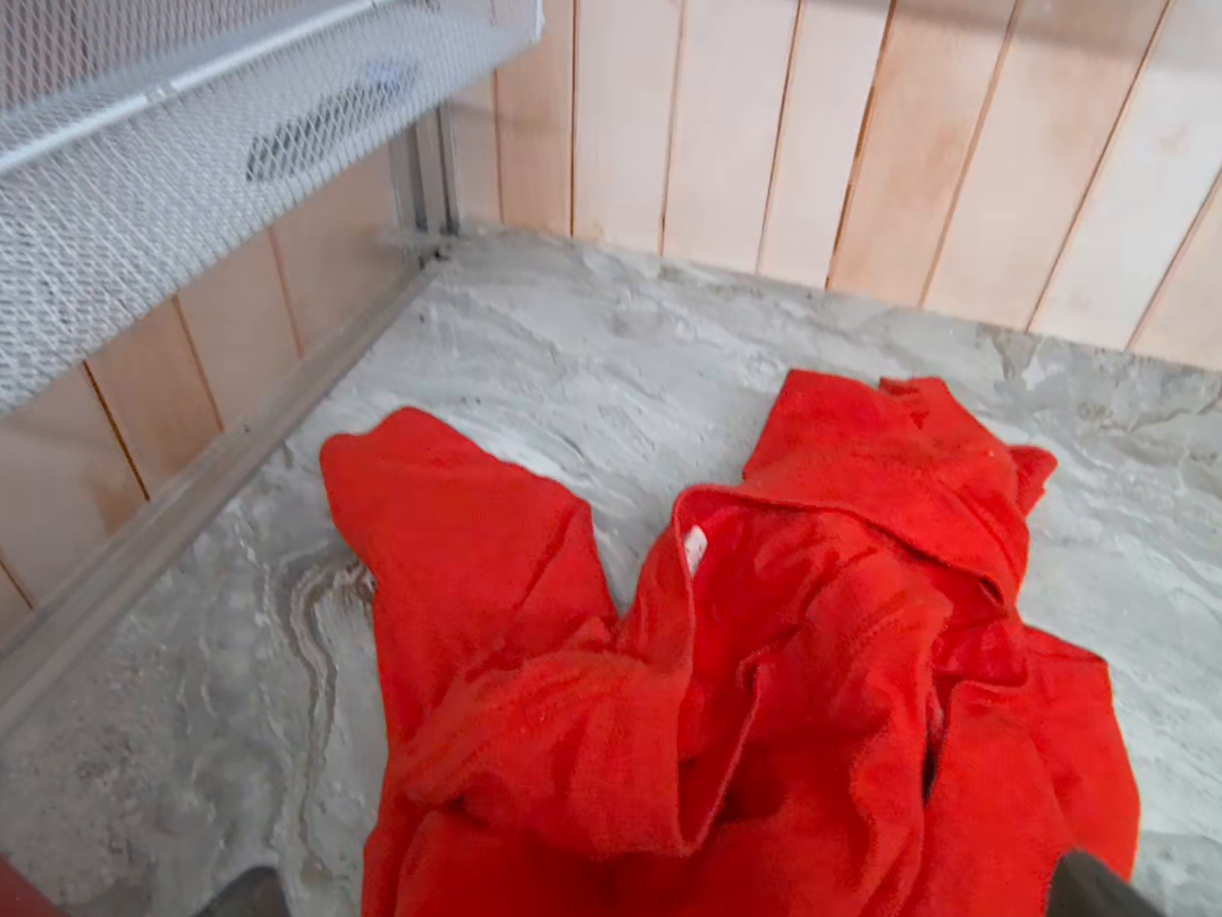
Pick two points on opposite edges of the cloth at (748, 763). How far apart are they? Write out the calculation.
True size: about 23.1 cm
Opposite edges: (381, 794), (1119, 732)
Size in pixels = sqrt((1119 - 381)^2 + (794 - 732)^2) = 741 px
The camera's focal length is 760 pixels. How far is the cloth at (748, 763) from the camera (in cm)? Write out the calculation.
Depth = focal length * true size / size in pixels = 760 * 23.1 / 741 = 23.7 cm
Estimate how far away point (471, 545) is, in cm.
31.3
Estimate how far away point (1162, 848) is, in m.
0.259
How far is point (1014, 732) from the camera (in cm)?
22.7
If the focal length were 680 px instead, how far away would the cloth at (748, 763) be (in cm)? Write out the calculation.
Depth = focal length * true size / size in pixels = 680 * 23.1 / 741 = 21.2 cm
